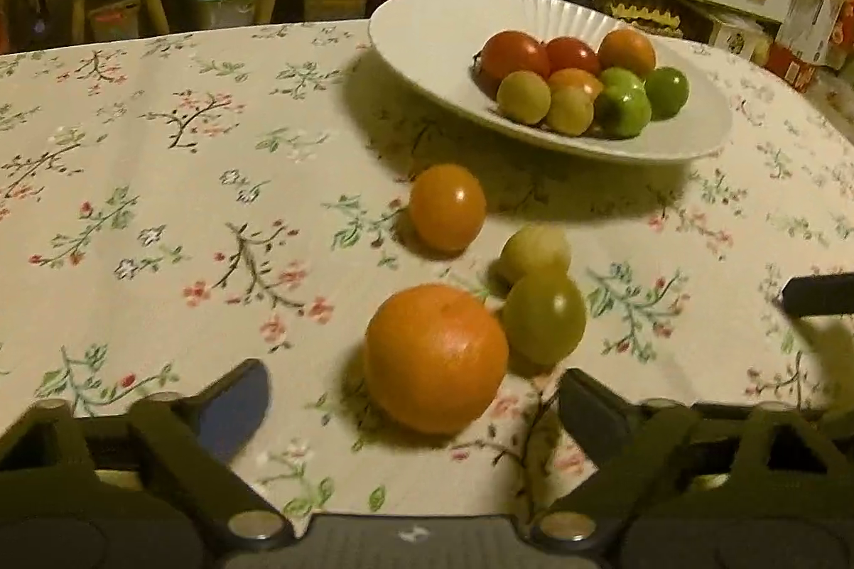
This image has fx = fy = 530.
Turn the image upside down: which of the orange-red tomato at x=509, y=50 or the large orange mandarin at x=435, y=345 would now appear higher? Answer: the large orange mandarin
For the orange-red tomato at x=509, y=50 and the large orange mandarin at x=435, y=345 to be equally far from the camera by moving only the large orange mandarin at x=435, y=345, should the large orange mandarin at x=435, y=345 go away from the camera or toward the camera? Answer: away from the camera
